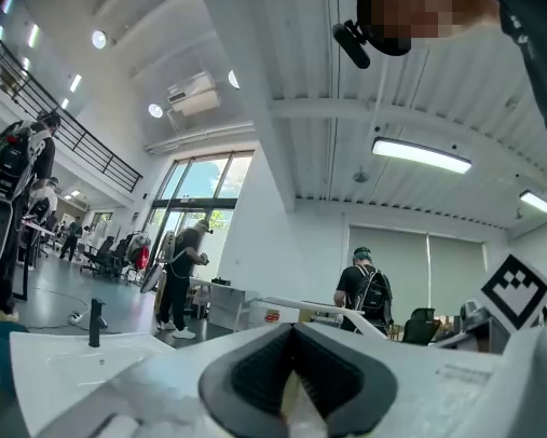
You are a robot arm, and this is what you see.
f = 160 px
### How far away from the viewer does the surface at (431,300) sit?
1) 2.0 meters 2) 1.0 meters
1

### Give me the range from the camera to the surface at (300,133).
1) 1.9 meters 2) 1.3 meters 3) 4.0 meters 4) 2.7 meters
1

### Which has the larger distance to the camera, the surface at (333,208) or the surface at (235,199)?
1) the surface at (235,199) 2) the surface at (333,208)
1

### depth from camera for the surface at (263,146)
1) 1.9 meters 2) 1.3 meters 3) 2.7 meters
1

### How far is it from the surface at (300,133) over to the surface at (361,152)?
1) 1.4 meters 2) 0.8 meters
2

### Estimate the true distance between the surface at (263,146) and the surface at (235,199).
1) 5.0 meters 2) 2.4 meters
2

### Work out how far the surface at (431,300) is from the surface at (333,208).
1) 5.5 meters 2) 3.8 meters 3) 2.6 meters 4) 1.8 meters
3

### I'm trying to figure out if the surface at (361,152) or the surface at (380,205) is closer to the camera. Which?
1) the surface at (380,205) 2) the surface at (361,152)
2

